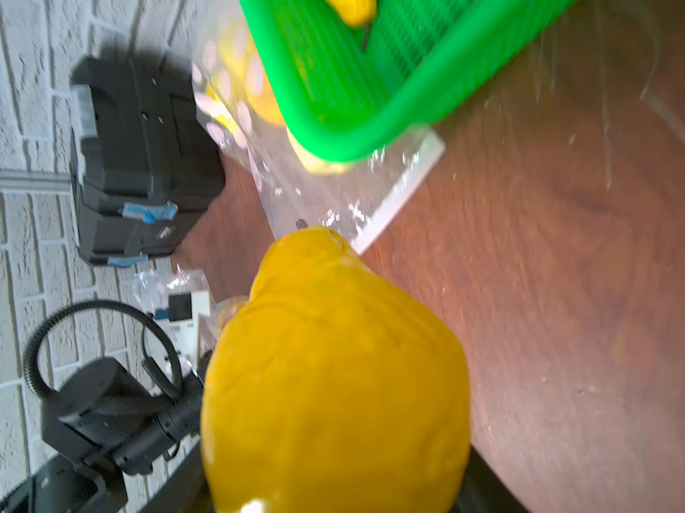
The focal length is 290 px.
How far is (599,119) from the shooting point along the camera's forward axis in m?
0.158

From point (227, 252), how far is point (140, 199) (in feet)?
0.469

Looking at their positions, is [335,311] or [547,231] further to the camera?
[547,231]

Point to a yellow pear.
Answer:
(337, 378)

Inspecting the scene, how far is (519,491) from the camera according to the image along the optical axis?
0.206 m

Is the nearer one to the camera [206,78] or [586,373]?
[586,373]

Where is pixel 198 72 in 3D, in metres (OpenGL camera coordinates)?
(-0.162, 0.193, -0.315)

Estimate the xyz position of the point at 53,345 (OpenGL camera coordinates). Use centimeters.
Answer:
(-64.7, -18.6, -62.8)

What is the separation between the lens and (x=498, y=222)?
0.197m

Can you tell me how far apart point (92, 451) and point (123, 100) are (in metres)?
0.396

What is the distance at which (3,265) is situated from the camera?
0.601 meters

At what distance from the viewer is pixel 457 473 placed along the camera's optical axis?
65 millimetres

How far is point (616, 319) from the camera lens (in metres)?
0.162

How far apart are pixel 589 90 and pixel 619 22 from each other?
0.096ft

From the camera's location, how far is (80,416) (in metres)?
0.250

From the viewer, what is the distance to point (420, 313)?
0.228 feet

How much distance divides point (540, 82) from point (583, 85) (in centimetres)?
2.1

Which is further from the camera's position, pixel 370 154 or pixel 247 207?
pixel 247 207
